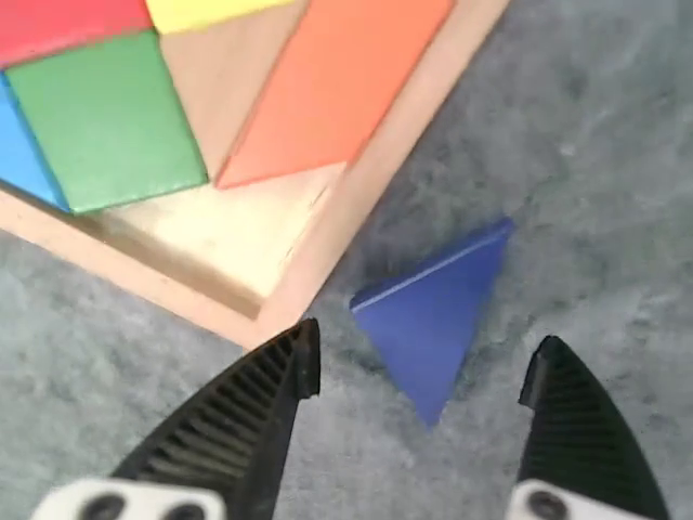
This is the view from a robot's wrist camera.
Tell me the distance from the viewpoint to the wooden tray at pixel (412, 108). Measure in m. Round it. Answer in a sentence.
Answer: From the lens, the wooden tray at pixel (412, 108) is about 0.12 m away.
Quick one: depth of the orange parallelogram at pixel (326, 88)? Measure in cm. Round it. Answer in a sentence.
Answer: The camera is separated from the orange parallelogram at pixel (326, 88) by 11 cm.
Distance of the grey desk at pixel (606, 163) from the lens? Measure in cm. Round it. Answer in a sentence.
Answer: Along the camera's viewing axis, the grey desk at pixel (606, 163) is 13 cm out.
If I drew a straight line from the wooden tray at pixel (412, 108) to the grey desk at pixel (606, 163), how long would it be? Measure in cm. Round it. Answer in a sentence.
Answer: The distance of the wooden tray at pixel (412, 108) from the grey desk at pixel (606, 163) is about 6 cm.
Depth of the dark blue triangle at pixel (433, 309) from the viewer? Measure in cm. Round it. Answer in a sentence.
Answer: From where the picture was taken, the dark blue triangle at pixel (433, 309) is about 14 cm away.
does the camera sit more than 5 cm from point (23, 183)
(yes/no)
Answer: yes
